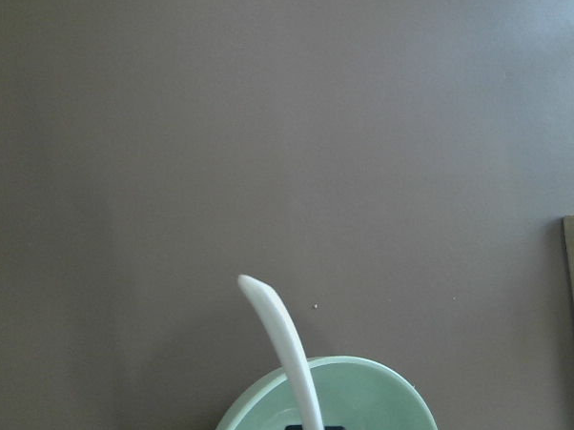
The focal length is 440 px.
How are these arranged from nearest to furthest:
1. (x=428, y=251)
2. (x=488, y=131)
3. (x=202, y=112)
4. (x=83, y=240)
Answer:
1. (x=83, y=240)
2. (x=202, y=112)
3. (x=428, y=251)
4. (x=488, y=131)

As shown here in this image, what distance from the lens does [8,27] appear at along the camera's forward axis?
231mm

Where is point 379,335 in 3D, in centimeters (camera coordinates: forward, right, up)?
(29.9, 6.2, -8.1)

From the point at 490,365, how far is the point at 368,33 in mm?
260

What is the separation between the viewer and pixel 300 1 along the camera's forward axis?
0.983 feet

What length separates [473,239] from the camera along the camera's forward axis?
1.108 feet

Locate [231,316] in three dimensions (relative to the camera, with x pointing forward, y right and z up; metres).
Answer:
(0.261, -0.033, -0.060)

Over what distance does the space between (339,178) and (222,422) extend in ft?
0.539

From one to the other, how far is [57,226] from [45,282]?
0.029 metres

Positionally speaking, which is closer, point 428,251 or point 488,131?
point 428,251

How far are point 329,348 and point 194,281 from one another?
9.7 centimetres

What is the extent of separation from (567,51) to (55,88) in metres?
0.422

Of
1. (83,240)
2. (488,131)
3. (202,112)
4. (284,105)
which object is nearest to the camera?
(83,240)

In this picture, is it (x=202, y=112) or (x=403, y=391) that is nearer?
(x=403, y=391)

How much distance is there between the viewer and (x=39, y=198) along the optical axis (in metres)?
0.229

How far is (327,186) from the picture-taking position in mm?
294

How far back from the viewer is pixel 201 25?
272 millimetres

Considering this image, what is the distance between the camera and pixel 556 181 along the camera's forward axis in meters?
0.379

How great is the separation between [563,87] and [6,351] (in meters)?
0.460

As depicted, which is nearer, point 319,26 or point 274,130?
point 274,130

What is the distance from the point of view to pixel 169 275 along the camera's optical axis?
0.820ft

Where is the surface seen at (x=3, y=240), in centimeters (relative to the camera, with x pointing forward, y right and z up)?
(22.1, -14.2, -1.3)

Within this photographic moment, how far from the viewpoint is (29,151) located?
0.229m
